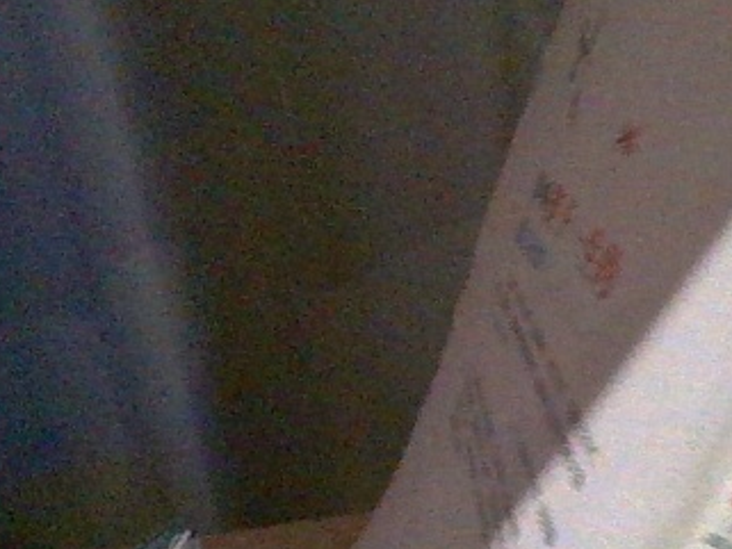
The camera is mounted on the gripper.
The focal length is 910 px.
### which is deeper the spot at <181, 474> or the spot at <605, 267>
the spot at <181, 474>

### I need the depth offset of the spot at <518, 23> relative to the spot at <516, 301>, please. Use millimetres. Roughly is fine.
251 millimetres

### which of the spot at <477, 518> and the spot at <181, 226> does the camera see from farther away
the spot at <181, 226>

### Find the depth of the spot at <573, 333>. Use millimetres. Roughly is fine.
132 millimetres

